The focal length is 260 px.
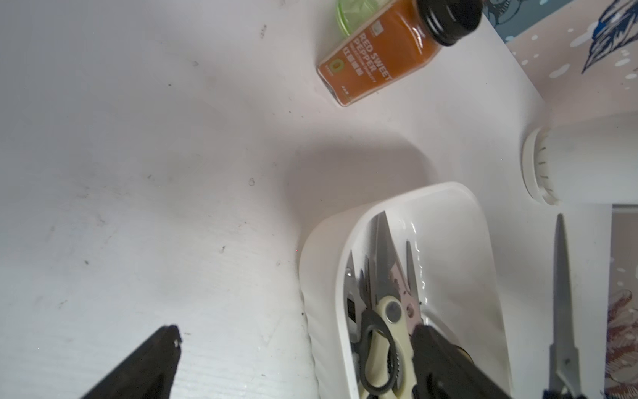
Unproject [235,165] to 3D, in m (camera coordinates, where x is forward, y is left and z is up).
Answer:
(0.177, 0.060, 0.023)

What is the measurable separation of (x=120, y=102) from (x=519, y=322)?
20.54 inches

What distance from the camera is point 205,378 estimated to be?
0.16m

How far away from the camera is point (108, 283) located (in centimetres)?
13.5

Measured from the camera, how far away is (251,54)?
18.5 centimetres

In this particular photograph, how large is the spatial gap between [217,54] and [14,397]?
20.9cm

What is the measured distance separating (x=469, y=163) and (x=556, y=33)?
0.28m

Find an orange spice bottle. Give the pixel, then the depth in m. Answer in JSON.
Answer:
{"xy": [382, 46], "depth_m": 0.168}

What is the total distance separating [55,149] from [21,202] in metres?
0.03

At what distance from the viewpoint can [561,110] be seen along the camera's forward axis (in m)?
0.55

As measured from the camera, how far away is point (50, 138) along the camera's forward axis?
0.401 ft

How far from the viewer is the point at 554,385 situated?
173mm

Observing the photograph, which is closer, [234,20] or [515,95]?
[234,20]

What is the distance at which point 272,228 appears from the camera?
0.19 metres

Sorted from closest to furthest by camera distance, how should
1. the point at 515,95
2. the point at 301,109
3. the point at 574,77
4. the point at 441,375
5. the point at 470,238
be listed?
1. the point at 441,375
2. the point at 301,109
3. the point at 470,238
4. the point at 515,95
5. the point at 574,77

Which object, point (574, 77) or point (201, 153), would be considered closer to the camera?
point (201, 153)

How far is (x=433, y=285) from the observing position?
277 millimetres

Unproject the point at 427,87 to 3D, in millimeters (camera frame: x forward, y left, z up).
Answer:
(303, -123, 121)
